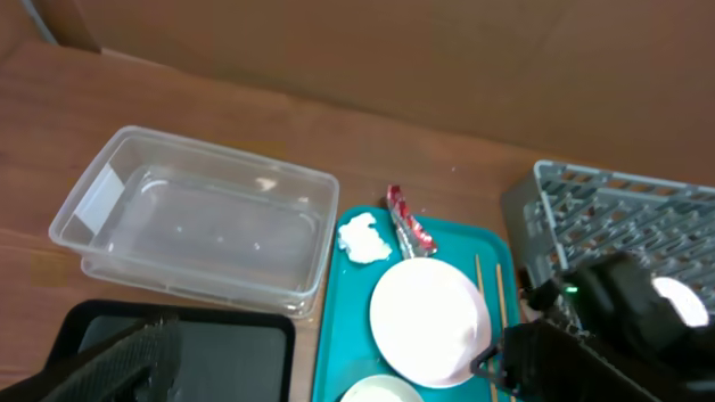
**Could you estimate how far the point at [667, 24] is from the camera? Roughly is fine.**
56 centimetres.

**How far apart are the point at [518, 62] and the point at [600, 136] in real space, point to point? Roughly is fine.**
28 centimetres.

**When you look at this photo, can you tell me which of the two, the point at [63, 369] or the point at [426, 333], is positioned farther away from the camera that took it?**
The point at [426, 333].

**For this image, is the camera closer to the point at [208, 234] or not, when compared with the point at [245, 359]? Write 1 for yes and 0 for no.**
0

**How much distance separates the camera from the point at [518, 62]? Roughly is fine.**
64 centimetres.

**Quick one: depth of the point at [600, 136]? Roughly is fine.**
77 centimetres.

